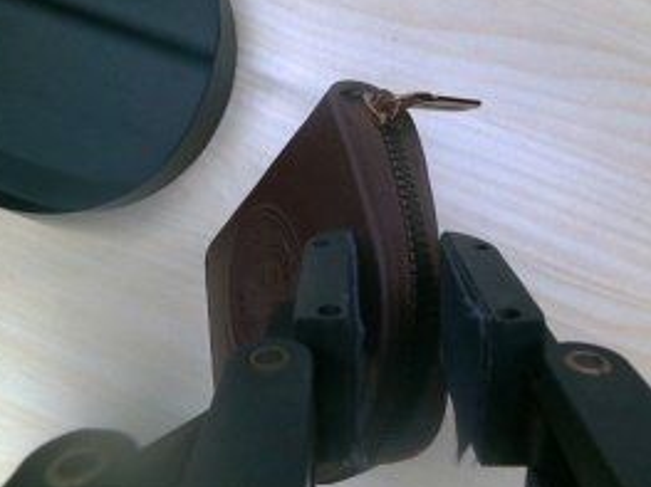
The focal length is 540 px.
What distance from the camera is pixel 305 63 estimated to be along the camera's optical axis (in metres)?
0.245

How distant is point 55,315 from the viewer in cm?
26.2

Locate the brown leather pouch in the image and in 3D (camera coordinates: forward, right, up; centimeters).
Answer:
[337,169], at (12.3, 0.3, 1.7)

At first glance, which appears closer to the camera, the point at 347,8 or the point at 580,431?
the point at 580,431

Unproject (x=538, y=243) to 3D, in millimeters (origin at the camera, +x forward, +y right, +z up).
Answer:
(242, 98, 0)

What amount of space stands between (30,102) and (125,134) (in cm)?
4.7

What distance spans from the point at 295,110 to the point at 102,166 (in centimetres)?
9.4

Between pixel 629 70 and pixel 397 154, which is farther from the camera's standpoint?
pixel 629 70

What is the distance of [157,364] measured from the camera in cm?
26.0

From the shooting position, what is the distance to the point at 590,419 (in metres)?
0.059

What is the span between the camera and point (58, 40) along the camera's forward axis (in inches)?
9.86

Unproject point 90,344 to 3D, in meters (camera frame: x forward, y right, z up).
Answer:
(0.262, -0.112, -0.049)

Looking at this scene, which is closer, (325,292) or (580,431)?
(580,431)

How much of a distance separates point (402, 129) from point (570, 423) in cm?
7.5

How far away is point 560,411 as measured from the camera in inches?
2.54

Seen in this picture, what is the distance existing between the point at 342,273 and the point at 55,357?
224mm

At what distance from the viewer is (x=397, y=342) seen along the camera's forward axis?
10.3 centimetres

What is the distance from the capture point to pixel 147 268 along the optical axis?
257 millimetres
